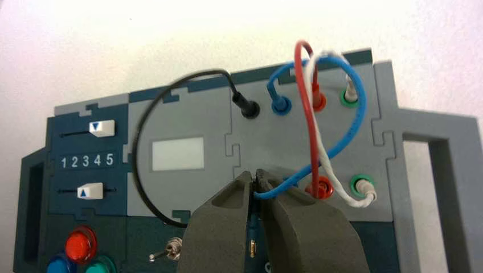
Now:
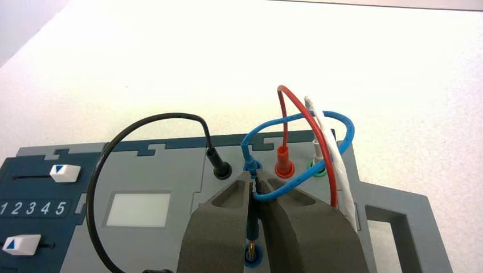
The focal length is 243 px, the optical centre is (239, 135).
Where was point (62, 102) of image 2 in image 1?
[73, 47]
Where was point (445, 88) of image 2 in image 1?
out of view
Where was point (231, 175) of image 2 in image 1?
[260, 114]
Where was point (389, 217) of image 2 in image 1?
[428, 139]
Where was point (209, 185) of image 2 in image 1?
[239, 125]
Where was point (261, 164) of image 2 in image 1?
[290, 100]
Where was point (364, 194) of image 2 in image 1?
[403, 121]
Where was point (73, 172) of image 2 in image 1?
[109, 127]
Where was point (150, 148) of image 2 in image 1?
[173, 93]
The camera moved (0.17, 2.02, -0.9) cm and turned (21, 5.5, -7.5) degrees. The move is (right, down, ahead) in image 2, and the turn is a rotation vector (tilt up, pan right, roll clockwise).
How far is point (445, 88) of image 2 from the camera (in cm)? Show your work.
In image 1: out of view, so can't triangulate
Depth ≈ 27.7 cm
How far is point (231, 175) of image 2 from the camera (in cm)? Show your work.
In image 1: (260, 114)
Lens distortion: small
With the camera's turn undone = (260, 114) rotated by (-21, -5.5, 7.5) degrees = (233, 206)
Shift in y = 206 - 175 = 31 px
Pixels from centre = 206 - 135 = 71 px
Depth = (focal length * move down - pixels from centre * move ahead) / shift = (243 * 2.02 - 71 * (-0.9)) / 31 = (490.86 - (-63.9)) / 31 = 554.76 / 31 = 17.9 cm
